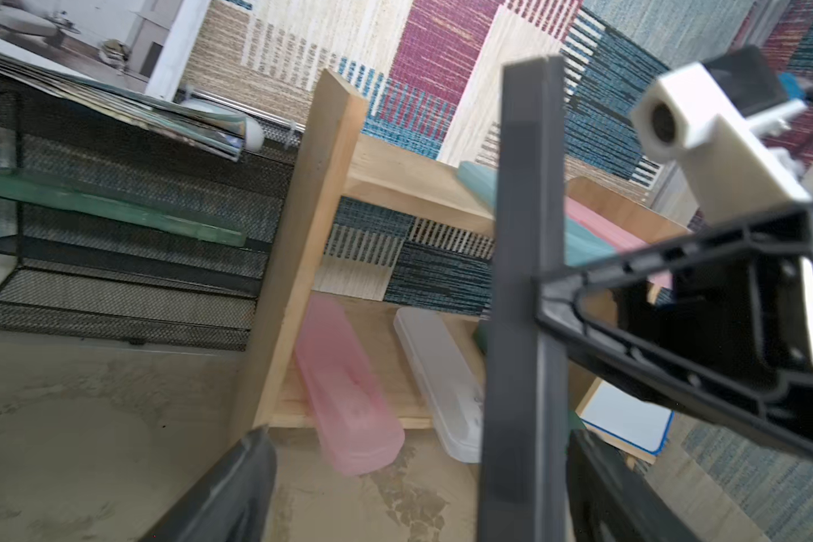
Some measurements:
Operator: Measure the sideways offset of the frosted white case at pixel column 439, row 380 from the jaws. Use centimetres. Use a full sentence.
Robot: The left/right displacement of the frosted white case at pixel column 439, row 380 relative to the tool tip is 1.7 cm right.
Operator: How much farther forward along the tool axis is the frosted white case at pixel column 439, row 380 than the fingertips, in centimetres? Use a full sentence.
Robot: Depth-wise, along the approach, the frosted white case at pixel column 439, row 380 lies in front of the fingers by 25.4 cm.
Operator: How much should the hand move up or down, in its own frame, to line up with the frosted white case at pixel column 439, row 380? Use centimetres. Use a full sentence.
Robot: The up/down move of the end effector in its own frame that lines it up with the frosted white case at pixel column 439, row 380 is 24.8 cm down.
